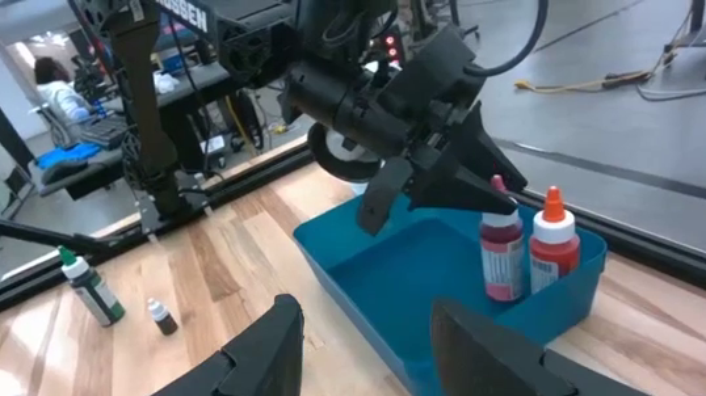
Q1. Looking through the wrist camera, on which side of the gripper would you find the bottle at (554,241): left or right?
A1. right

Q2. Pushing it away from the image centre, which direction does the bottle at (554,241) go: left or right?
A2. right

